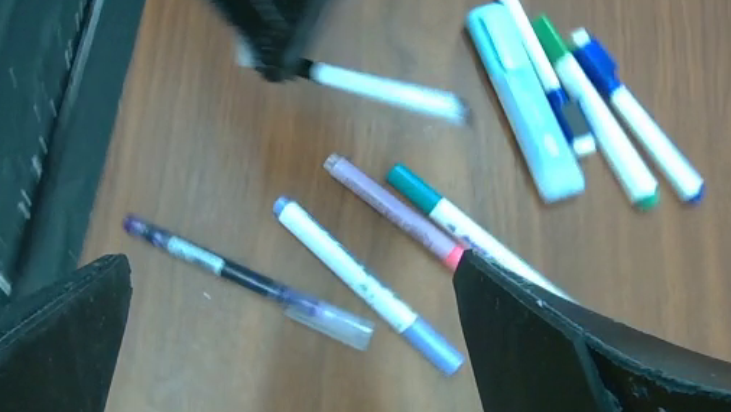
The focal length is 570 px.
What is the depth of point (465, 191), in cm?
30.8
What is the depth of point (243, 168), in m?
0.32
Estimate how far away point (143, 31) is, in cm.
34.3
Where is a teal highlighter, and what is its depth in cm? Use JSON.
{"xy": [523, 104], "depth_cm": 30.7}
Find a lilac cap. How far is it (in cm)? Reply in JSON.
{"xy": [432, 346], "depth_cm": 27.7}
